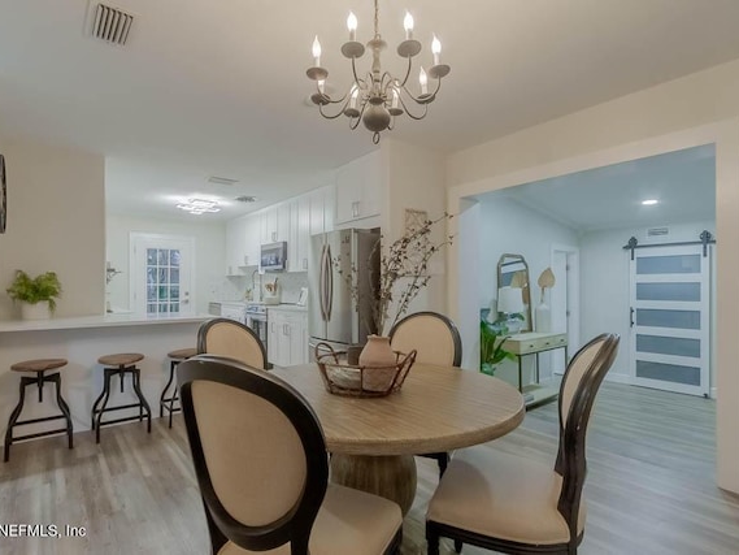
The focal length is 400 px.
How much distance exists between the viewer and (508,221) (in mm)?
4959

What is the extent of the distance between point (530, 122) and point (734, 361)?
80.6 inches

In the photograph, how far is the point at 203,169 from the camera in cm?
423

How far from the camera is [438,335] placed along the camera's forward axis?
93.9 inches

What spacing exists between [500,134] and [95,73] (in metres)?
2.92

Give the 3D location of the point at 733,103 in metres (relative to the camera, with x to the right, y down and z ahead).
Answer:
(2.07, -0.99, 2.34)

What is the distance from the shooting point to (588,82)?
2.54 meters

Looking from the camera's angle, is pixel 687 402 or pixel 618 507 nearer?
pixel 618 507

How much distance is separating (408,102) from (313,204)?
8.44 feet

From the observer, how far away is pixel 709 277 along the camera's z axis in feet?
15.4

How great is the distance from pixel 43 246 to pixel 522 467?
13.7 ft

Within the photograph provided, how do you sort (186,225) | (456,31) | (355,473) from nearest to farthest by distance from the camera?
(355,473) < (456,31) < (186,225)

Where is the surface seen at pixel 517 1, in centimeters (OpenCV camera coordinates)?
(66, -124, 182)

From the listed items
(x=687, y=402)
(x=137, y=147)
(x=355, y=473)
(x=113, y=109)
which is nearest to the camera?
(x=355, y=473)

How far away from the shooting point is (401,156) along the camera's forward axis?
3.59m

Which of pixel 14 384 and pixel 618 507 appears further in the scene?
pixel 14 384

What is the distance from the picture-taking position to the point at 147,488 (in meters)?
2.29

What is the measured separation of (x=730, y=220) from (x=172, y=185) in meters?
5.16

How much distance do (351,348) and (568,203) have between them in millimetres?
4164

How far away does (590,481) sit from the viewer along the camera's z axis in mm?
2510

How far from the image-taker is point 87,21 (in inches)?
73.9

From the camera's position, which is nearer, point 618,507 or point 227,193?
point 618,507

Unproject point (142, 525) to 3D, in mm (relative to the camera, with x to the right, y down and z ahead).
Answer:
(-1114, 1214, 1933)
